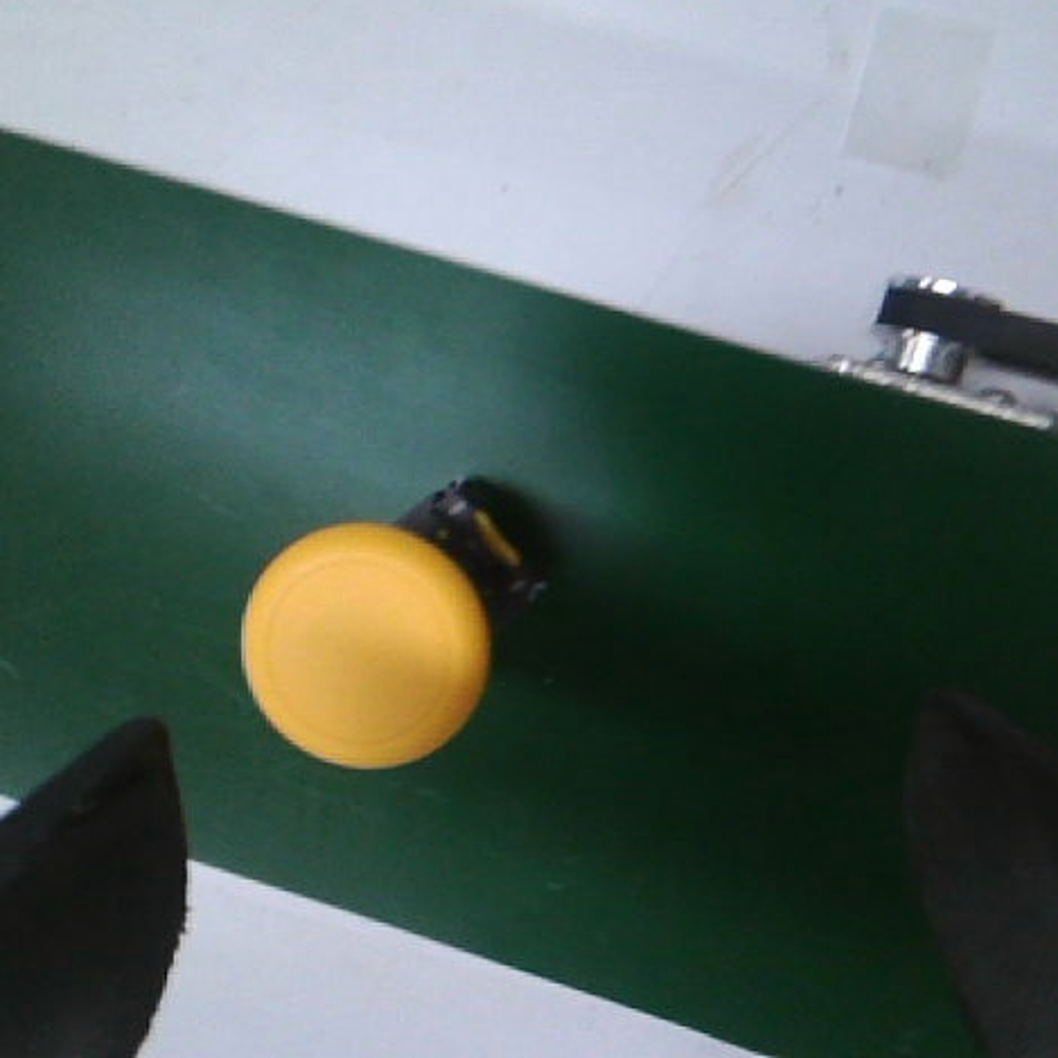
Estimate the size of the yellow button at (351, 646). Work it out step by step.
True span ~ 3.7 cm
Opposite edges: (242, 646), (488, 646)
Span in pixels = 488 - 242 = 246 px
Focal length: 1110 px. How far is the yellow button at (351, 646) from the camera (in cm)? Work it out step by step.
Distance from the camera = focal length * true span / span in pixels = 1110 * 3.7 / 246 = 16.7 cm
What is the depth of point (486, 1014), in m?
0.323
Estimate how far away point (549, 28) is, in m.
0.297
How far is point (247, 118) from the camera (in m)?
0.306
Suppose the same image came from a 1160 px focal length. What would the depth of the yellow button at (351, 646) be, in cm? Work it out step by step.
Distance from the camera = focal length * true span / span in pixels = 1160 * 3.7 / 246 = 17.4 cm
